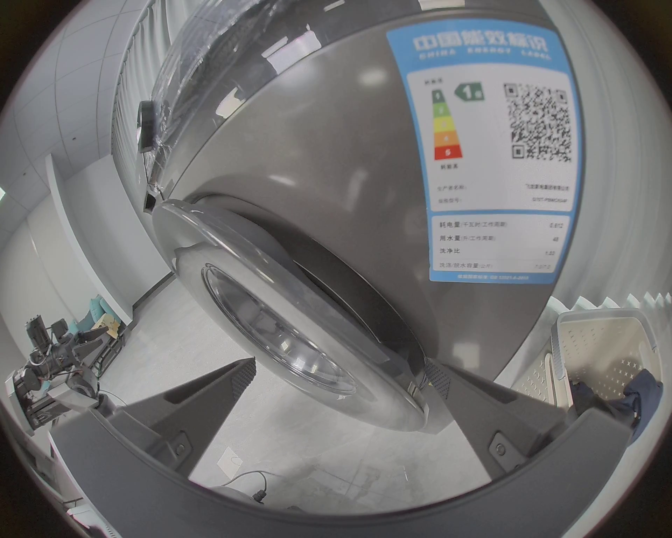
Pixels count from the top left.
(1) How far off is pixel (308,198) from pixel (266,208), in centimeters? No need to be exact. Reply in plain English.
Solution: Straight line: 4 centimeters.
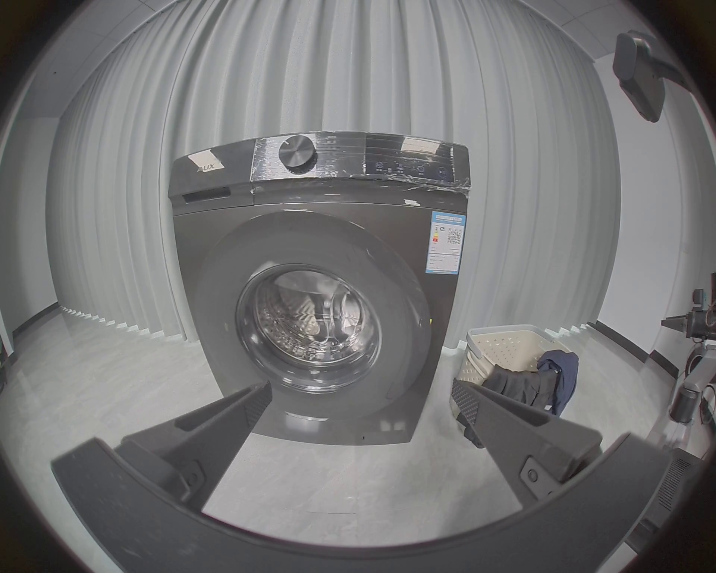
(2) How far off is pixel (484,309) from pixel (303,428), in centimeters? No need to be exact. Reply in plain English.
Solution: Straight line: 105 centimeters.
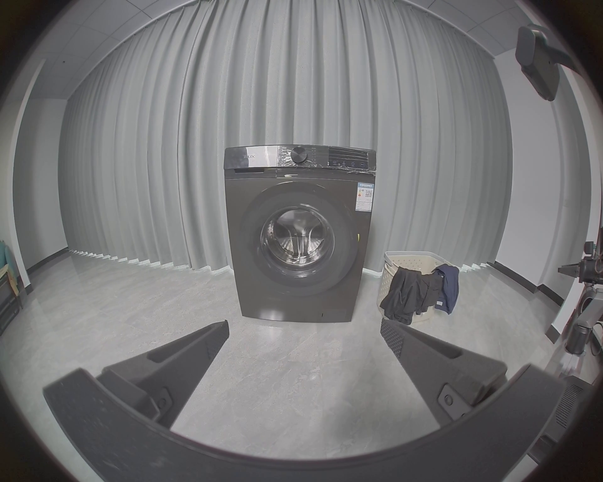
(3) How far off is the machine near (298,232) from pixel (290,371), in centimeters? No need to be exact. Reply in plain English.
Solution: Straight line: 58 centimeters.
